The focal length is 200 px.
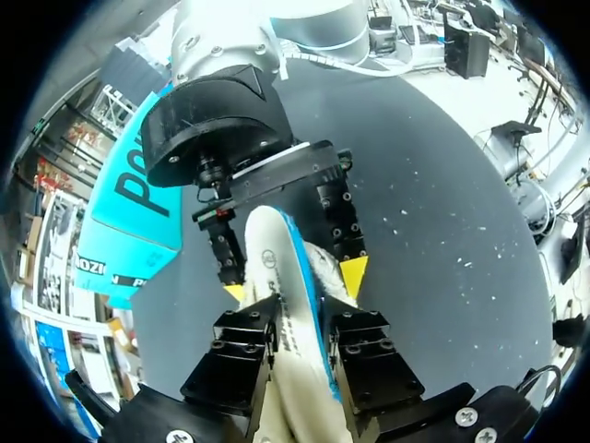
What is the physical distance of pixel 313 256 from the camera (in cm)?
12.0

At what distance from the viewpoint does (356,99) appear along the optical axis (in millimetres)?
219

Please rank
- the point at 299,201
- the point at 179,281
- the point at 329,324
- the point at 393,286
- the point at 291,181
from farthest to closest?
the point at 179,281 > the point at 299,201 > the point at 393,286 > the point at 291,181 > the point at 329,324

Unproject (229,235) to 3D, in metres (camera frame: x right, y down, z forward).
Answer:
(-0.059, 0.007, 0.153)

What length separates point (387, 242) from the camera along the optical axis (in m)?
0.15

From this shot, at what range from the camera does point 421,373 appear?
10.3cm

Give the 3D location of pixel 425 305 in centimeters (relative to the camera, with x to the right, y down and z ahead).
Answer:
(10.0, 6.2, 12.4)

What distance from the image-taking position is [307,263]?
0.358 feet

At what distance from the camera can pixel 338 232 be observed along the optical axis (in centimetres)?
12.3

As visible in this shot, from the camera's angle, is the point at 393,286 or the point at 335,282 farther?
the point at 393,286

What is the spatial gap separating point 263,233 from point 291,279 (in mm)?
33

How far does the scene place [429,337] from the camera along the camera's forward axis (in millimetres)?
113

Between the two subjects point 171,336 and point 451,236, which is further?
point 171,336

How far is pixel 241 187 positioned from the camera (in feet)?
0.40

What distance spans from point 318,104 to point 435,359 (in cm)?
32.7

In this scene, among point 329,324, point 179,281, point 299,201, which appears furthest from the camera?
point 179,281

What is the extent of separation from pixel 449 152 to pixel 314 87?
0.23 m

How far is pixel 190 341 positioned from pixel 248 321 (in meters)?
0.21

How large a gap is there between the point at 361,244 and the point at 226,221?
0.352 feet

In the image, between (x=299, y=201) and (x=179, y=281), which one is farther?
(x=179, y=281)

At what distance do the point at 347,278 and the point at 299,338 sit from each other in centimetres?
5.0

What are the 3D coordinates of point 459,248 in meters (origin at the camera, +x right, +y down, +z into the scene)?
(0.135, 0.018, 0.124)

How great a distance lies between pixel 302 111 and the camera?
24.7cm
